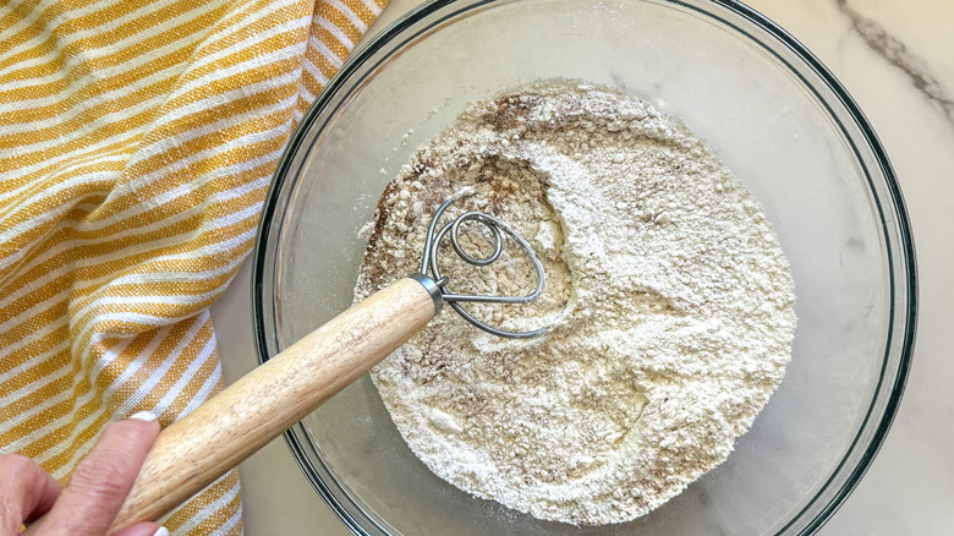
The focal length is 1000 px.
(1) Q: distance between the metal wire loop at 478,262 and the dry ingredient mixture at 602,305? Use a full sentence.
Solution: Going straight from the metal wire loop at 478,262 to the dry ingredient mixture at 602,305 covers 58 millimeters.
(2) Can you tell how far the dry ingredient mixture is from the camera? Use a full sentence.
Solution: The dry ingredient mixture appears at a camera distance of 431 millimeters.
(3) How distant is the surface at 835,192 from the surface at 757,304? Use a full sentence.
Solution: A string stretched from the surface at 757,304 to the surface at 835,192 would measure 65 millimeters.
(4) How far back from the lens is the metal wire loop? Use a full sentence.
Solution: In camera coordinates, the metal wire loop has a depth of 421 millimeters.
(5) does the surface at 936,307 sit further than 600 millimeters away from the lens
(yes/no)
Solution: No.
